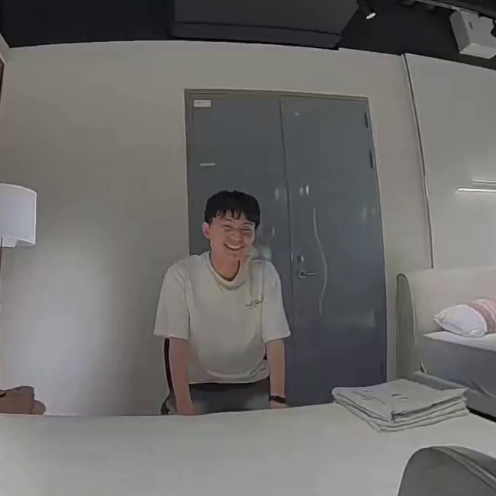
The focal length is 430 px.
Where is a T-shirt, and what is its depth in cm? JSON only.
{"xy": [226, 321], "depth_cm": 148.7}
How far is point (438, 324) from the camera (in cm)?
266.1
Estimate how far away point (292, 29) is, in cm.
292.6
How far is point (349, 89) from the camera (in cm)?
310.9
